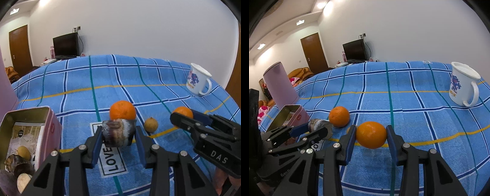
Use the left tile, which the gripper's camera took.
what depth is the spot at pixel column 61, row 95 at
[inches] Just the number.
9
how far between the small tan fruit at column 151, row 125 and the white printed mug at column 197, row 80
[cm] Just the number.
27
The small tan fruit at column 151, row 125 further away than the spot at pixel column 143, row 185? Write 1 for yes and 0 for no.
1
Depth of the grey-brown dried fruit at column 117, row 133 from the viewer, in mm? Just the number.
105
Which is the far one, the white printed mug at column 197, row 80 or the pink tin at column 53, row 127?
white printed mug
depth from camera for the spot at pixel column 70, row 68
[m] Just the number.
0.26
